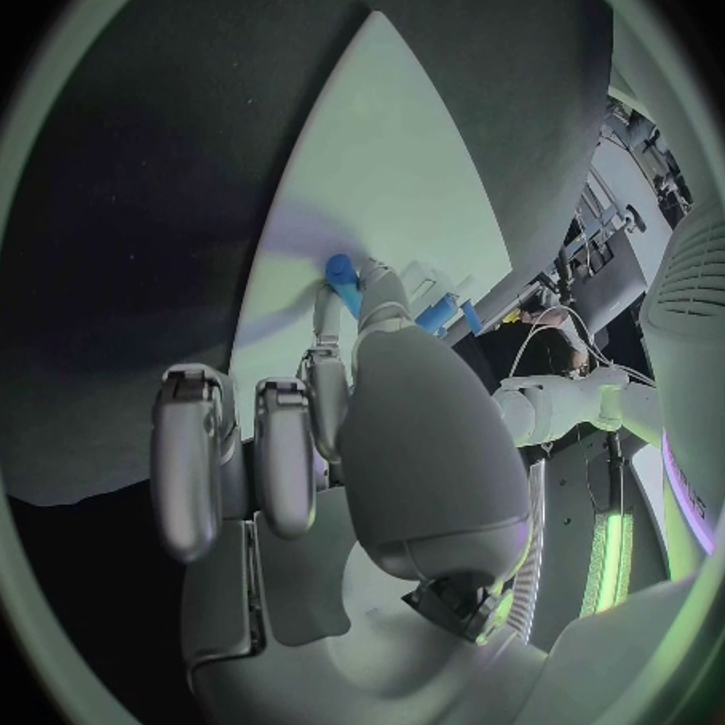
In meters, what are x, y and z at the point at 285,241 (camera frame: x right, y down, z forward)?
(-0.033, -0.041, 0.082)

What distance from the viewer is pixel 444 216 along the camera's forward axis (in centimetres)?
11.8

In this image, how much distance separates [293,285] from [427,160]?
0.083 m

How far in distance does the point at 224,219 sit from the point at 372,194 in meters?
0.062

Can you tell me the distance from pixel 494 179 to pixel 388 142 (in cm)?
9.3

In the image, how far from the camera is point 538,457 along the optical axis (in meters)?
2.498

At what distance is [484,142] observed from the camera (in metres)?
0.081

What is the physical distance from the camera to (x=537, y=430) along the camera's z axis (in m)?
0.324

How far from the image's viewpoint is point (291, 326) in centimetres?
13.6

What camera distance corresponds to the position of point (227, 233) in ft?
0.223

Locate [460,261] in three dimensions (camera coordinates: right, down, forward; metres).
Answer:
(0.092, -0.076, 0.181)

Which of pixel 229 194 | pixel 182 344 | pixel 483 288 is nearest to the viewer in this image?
pixel 229 194

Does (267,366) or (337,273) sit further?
(267,366)

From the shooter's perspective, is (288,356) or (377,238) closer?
(377,238)

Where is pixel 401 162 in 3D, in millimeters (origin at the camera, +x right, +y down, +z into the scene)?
(17, -68, 75)

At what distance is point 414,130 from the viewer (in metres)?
0.064

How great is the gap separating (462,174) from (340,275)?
82 mm

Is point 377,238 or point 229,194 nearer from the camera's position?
point 229,194

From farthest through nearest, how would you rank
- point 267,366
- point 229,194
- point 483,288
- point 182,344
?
point 483,288, point 267,366, point 182,344, point 229,194

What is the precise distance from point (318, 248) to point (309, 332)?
0.069 meters

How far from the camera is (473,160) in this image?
0.290ft

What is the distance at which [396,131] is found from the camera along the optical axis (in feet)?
0.205

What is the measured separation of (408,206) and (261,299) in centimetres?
8.5
